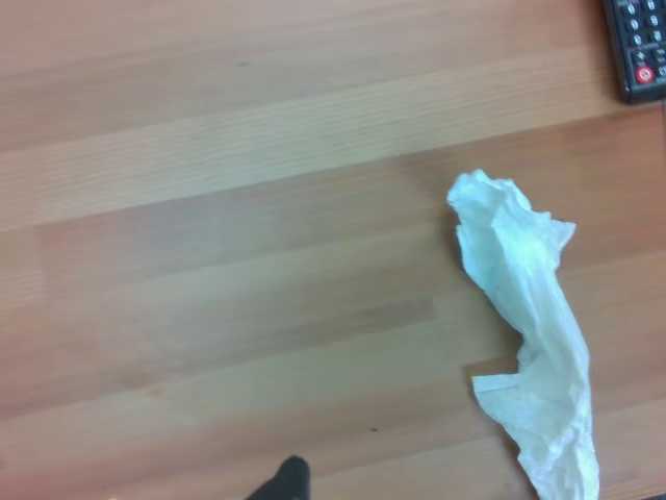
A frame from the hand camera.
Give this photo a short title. Crumpled tissue on wooden table
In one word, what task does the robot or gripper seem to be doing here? Tidying
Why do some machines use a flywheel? A flywheel stores rotational energy and helps keep the machine turning at a steady speed.
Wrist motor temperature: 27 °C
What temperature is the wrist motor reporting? The wrist motor is reporting 27 °C.
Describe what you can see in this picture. A crumpled white tissue lies on a wood-grain surface, with part of a black remote control at the top right and a dark tip poking in at the bottom edge.
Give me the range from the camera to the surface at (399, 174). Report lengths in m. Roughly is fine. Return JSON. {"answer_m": 0.35}
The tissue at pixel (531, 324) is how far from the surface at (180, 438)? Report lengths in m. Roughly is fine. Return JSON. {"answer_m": 0.19}
